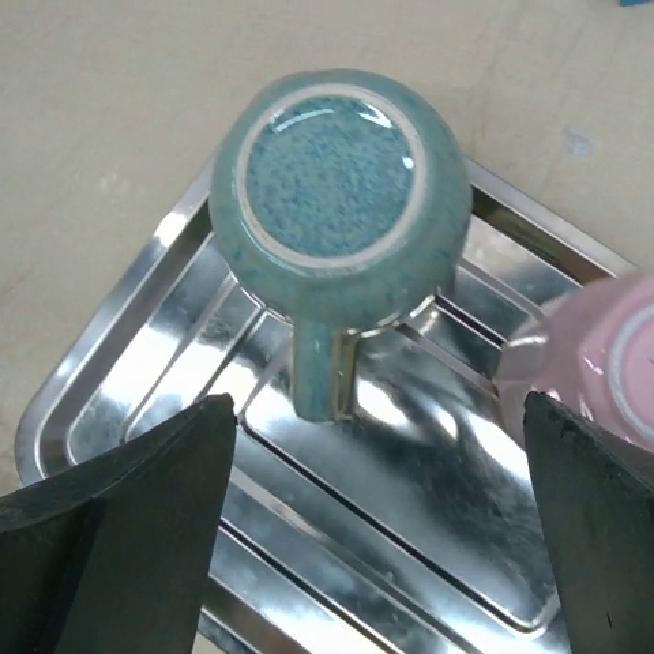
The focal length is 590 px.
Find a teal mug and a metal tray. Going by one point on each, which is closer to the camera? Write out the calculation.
Teal mug: at (341, 191), depth ≈ 21.4 cm
Metal tray: at (382, 557), depth ≈ 28.4 cm
Comparison: 21.4 < 28.4
Closer: teal mug
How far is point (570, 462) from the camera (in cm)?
11.0
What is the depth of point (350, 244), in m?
0.211
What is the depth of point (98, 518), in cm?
7.6
